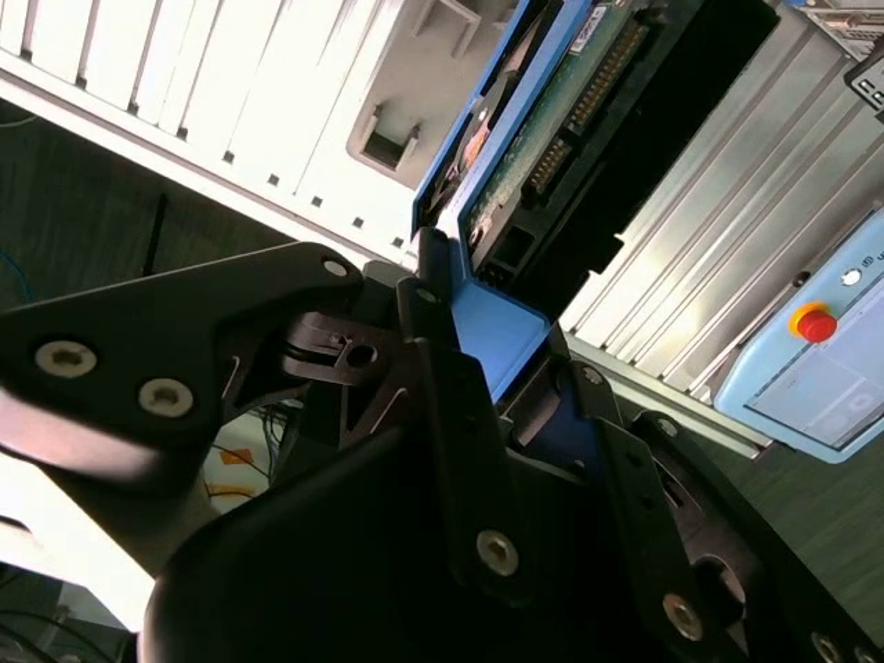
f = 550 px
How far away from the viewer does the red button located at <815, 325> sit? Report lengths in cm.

48.4 cm.

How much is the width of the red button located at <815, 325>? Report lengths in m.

0.029 m.

